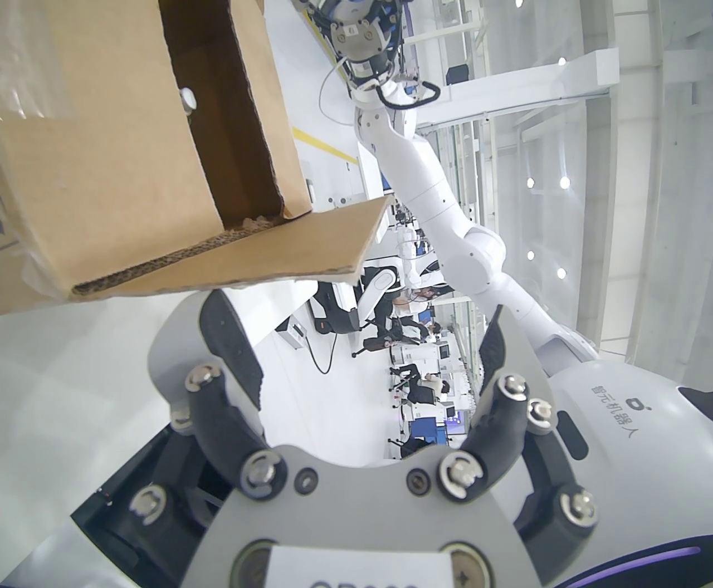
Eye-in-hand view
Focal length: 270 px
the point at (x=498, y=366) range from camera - 0.09 meters
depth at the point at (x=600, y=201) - 4.43 meters
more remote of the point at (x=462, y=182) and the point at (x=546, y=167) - the point at (x=462, y=182)
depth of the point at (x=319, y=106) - 3.00 meters
